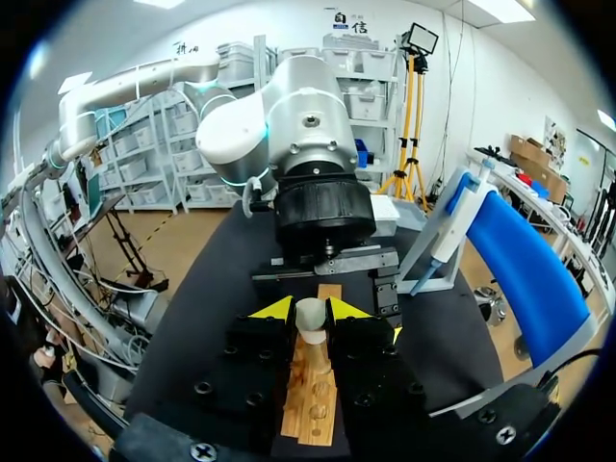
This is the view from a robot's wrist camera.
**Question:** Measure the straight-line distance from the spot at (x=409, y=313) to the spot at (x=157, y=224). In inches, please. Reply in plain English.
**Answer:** From the spot at (x=409, y=313) to the spot at (x=157, y=224) it is 107.9 inches.

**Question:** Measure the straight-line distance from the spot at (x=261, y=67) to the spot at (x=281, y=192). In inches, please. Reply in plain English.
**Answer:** From the spot at (x=261, y=67) to the spot at (x=281, y=192) it is 71.2 inches.

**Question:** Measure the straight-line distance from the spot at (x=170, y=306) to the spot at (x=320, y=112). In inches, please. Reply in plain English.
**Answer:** From the spot at (x=170, y=306) to the spot at (x=320, y=112) it is 18.4 inches.

